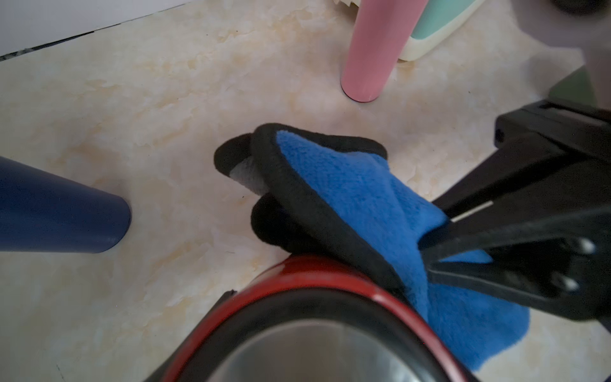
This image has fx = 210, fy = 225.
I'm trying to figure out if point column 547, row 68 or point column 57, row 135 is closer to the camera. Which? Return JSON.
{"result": "point column 57, row 135"}
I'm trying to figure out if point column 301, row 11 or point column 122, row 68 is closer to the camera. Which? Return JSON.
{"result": "point column 122, row 68"}
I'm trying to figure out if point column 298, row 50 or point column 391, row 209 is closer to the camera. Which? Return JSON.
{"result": "point column 391, row 209"}
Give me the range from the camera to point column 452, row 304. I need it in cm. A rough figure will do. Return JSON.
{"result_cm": 10}
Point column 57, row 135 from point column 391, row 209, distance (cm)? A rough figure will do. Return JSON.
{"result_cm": 41}
